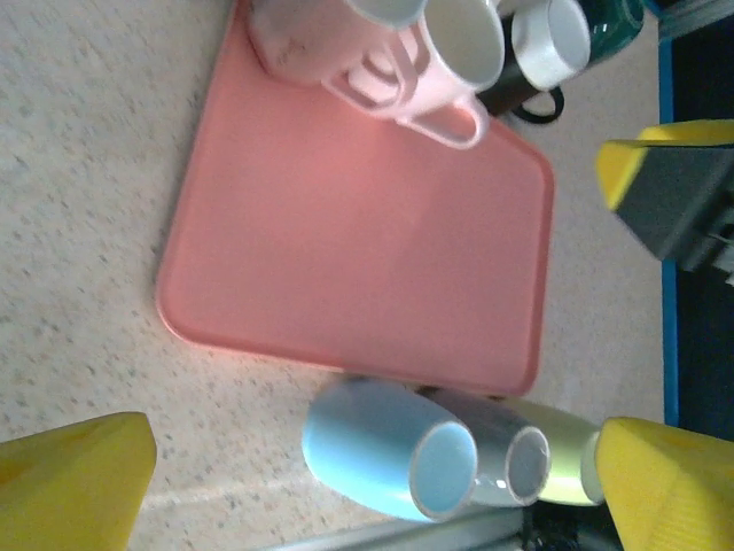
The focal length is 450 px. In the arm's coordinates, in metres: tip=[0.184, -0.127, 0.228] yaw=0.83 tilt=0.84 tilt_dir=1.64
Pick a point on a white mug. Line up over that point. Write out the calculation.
White mug: at (454, 45)
Where the gripper would land: (154, 361)
Error right in the image ~ 0.171 m
Error up in the image ~ 0.222 m
Image right, in the arm's axes = (cos(yaw), sin(yaw)) = (cos(0.83), sin(0.83)) = (0.675, 0.738)
Image up, in the arm's axes = (-sin(yaw), cos(yaw)) = (-0.738, 0.675)
Move = error right * image right + error up * image up = 0.171 * (0.675, 0.738) + 0.222 * (-0.738, 0.675) = (-0.048, 0.276) m
Target = tip + move = (0.184, -0.127) + (-0.048, 0.276) = (0.136, 0.149) m
Length of the move = sqrt((-0.048)**2 + 0.276**2) = 0.280 m
Lined up to begin with (within 0.02 m)? 0.280 >= 0.02, so no
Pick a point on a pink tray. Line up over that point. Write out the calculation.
Pink tray: at (340, 241)
Where the gripper would land: (154, 361)
Error right in the image ~ 0.128 m
Error up in the image ~ 0.086 m
Image right, in the arm's axes = (cos(yaw), sin(yaw)) = (cos(0.83), sin(0.83)) = (0.675, 0.738)
Image up, in the arm's axes = (-sin(yaw), cos(yaw)) = (-0.738, 0.675)
Move = error right * image right + error up * image up = 0.128 * (0.675, 0.738) + 0.086 * (-0.738, 0.675) = (0.023, 0.153) m
Target = tip + move = (0.184, -0.127) + (0.023, 0.153) = (0.207, 0.026) m
Length of the move = sqrt(0.023**2 + 0.153**2) = 0.155 m
Lined up to begin with (within 0.02 m)? 0.155 >= 0.02, so no
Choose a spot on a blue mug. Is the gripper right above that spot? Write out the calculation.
Blue mug: at (383, 447)
Where the gripper would land: (154, 361)
Error right in the image ~ 0.110 m
Error up in the image ~ -0.050 m
Image right, in the arm's axes = (cos(yaw), sin(yaw)) = (cos(0.83), sin(0.83)) = (0.675, 0.738)
Image up, in the arm's axes = (-sin(yaw), cos(yaw)) = (-0.738, 0.675)
Move = error right * image right + error up * image up = 0.110 * (0.675, 0.738) + (-0.050) * (-0.738, 0.675) = (0.111, 0.047) m
Target = tip + move = (0.184, -0.127) + (0.111, 0.047) = (0.295, -0.080) m
Length of the move = sqrt(0.111**2 + 0.047**2) = 0.121 m
Lined up (within 0.02 m)? 0.121 >= 0.02, so no
